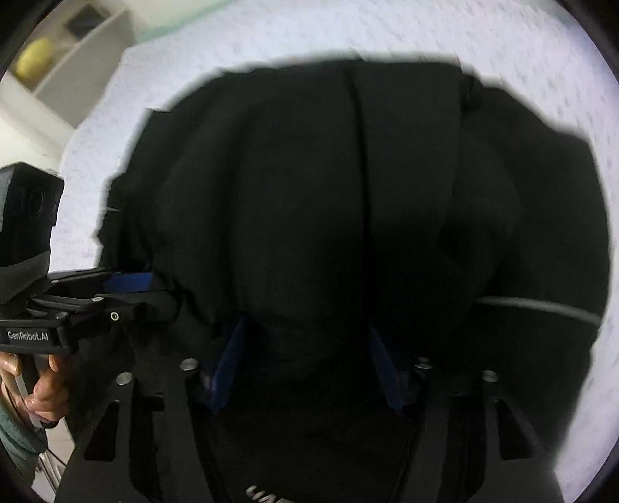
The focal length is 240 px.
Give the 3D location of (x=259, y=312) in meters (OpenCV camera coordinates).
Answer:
(-0.026, 0.028, 0.119)

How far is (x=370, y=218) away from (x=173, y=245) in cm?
12.4

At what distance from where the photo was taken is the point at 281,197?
0.394ft

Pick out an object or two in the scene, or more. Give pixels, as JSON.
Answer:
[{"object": "bedsheet", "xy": [503, 47]}, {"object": "yellow ball", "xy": [33, 58]}]

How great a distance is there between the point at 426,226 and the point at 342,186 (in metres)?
0.044

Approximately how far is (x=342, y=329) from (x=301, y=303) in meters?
0.023

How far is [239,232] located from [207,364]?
2.89 inches

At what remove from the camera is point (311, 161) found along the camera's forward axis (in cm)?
11.9

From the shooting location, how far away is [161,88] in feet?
1.071

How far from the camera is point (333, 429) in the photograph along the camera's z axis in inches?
3.94

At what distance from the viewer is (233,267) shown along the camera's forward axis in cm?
12.9

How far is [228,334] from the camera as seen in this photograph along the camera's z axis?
102 millimetres

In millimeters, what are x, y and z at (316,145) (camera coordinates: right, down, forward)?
(4, -62, 121)

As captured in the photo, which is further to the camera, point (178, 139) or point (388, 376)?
point (178, 139)

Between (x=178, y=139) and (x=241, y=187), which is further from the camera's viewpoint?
(x=178, y=139)

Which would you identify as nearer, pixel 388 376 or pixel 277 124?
pixel 388 376

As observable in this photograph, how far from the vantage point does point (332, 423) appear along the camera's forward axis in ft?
0.334

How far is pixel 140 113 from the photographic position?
32.5 cm
